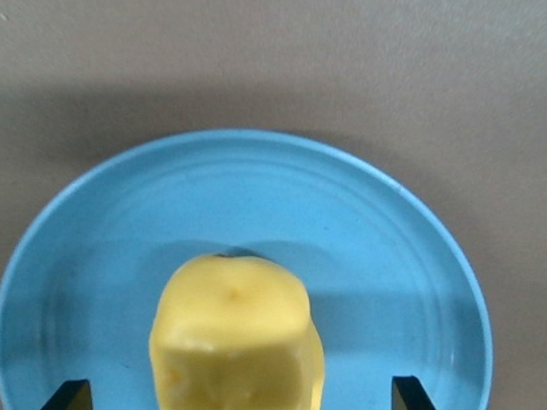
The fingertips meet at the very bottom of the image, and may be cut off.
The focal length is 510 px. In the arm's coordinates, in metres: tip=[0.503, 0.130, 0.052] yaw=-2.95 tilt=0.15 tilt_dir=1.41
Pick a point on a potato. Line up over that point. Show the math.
Potato: pixel (237, 375)
Going straight down, the gripper lands at: (247, 364)
Offset right in the image ≈ -0.004 m
Offset up in the image ≈ -0.003 m
Image right, in the arm's axes = (cos(yaw), sin(yaw)) = (cos(-2.95), sin(-2.95)) = (-0.982, -0.190)
Image up, in the arm's axes = (-sin(yaw), cos(yaw)) = (0.190, -0.982)
Move = offset right × image right + offset up × image up = -0.004 × (-0.982, -0.190) + (-0.003) × (0.190, -0.982) = (0.003, 0.004) m
Target = tip + move = (0.503, 0.130) + (0.003, 0.004) = (0.506, 0.134) m
Distance to move = √(0.003² + 0.004²) = 0.005 m
Already lined up (within 0.02 m)? 0.005 < 0.02, so yes
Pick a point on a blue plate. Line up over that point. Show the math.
Blue plate: pixel (378, 246)
Going straight down, the gripper lands at: (247, 364)
Offset right in the image ≈ 0.051 m
Offset up in the image ≈ 0.030 m
Image right, in the arm's axes = (cos(yaw), sin(yaw)) = (cos(-2.95), sin(-2.95)) = (-0.982, -0.190)
Image up, in the arm's axes = (-sin(yaw), cos(yaw)) = (0.190, -0.982)
Move = offset right × image right + offset up × image up = 0.051 × (-0.982, -0.190) + 0.030 × (0.190, -0.982) = (-0.044, -0.039) m
Target = tip + move = (0.503, 0.130) + (-0.044, -0.039) = (0.459, 0.091) m
Distance to move = √((-0.044)² + (-0.039)²) = 0.059 m
Already lined up (within 0.02 m)? 0.059 ≥ 0.02, so no
